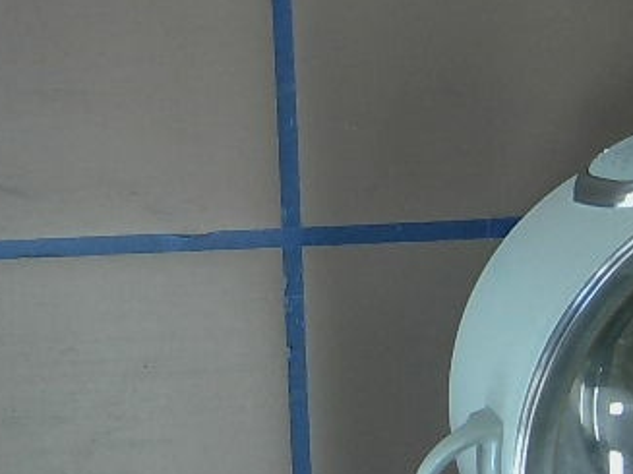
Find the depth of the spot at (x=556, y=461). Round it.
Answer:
35 cm
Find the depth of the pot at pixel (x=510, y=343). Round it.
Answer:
36 cm
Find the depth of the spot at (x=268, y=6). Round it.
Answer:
44 cm
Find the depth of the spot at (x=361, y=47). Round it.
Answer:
45 cm
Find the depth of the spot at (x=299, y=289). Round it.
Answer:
46 cm
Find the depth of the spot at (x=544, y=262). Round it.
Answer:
37 cm
